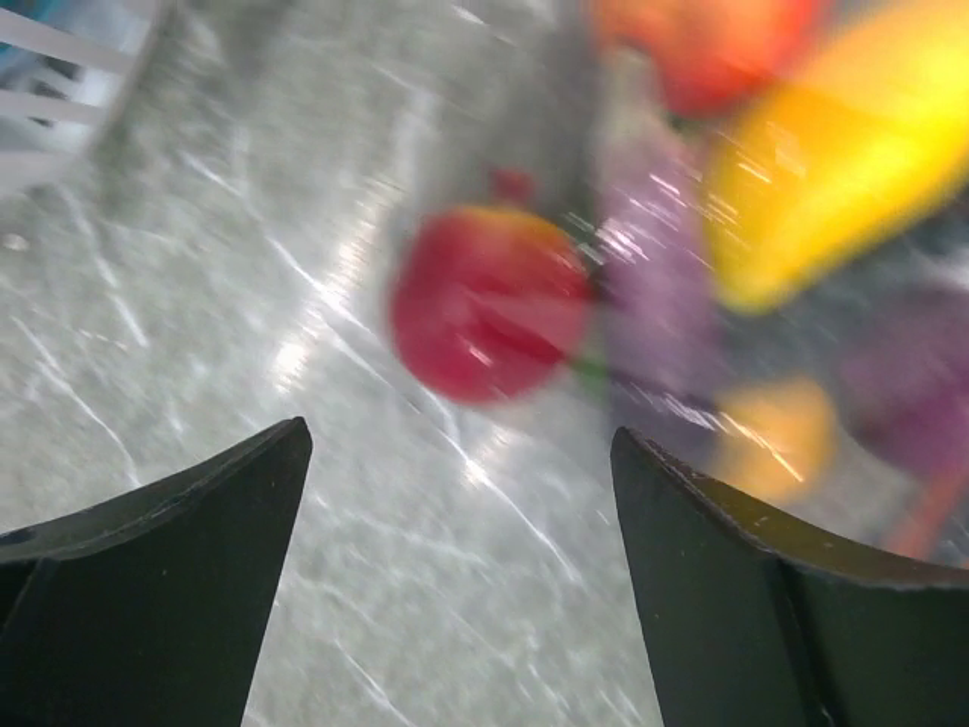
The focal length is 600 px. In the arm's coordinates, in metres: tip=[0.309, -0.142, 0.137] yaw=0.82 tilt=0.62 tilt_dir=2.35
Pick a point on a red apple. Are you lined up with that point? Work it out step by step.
Red apple: at (489, 299)
Where the gripper would land if lowered straight down: (462, 373)
Gap right in the image ≈ 0.010 m
Gap up in the image ≈ 0.026 m
Image right, in the arm's axes = (cos(yaw), sin(yaw)) = (cos(0.82), sin(0.82)) = (0.682, 0.731)
Image up, in the arm's axes = (-sin(yaw), cos(yaw)) = (-0.731, 0.682)
Move = gap right × image right + gap up × image up = 0.010 × (0.682, 0.731) + 0.026 × (-0.731, 0.682) = (-0.012, 0.025) m
Goal = tip + move = (0.309, -0.142) + (-0.012, 0.025) = (0.297, -0.117) m
Length of the move = √((-0.012)² + 0.025²) = 0.028 m
Lined up (within 0.02 m)? 0.028 ≥ 0.02, so no
